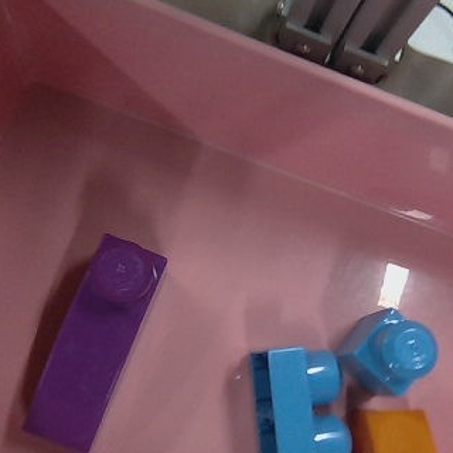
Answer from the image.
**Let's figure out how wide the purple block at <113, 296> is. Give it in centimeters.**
3.2 cm

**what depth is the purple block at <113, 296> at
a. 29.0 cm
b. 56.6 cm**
a

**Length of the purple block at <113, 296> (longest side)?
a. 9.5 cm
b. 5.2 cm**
a

